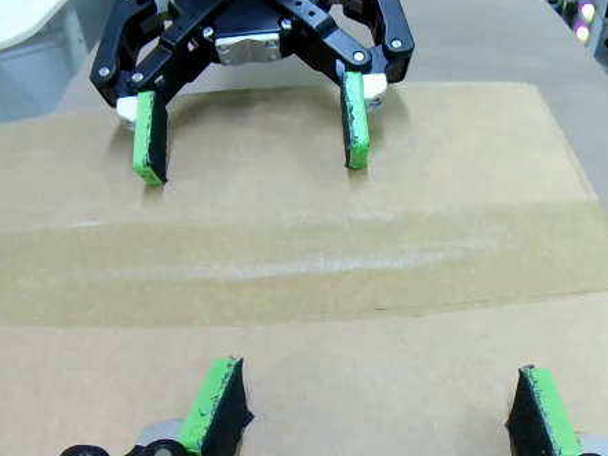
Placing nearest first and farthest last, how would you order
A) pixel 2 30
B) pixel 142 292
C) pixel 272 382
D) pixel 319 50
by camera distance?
1. pixel 272 382
2. pixel 142 292
3. pixel 319 50
4. pixel 2 30

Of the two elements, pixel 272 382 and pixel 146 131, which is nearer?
pixel 272 382

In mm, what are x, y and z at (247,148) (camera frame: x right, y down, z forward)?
(-27, -38, 238)

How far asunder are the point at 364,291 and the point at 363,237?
2.5 centimetres

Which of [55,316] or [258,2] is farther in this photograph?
[258,2]

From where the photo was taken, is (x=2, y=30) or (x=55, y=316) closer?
(x=55, y=316)

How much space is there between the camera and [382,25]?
0.729ft

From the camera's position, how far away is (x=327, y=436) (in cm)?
14.4

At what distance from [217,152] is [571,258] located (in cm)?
16.6

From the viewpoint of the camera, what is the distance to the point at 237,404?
137 millimetres

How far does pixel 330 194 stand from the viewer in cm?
21.2

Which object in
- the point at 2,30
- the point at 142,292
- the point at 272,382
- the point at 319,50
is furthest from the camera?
the point at 2,30

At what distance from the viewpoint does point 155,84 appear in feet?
0.717

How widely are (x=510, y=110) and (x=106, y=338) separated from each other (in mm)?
218

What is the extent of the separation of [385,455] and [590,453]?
0.066 metres

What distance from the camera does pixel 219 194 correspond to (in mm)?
218

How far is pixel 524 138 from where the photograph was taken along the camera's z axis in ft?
0.743

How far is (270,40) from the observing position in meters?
0.220

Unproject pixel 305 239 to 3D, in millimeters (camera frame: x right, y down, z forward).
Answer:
(0, 4, 198)

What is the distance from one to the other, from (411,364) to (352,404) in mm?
24

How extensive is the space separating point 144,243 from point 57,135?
112 mm

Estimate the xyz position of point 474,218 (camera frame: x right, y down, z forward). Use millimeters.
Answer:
(70, -4, 197)

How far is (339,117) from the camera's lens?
24.7cm
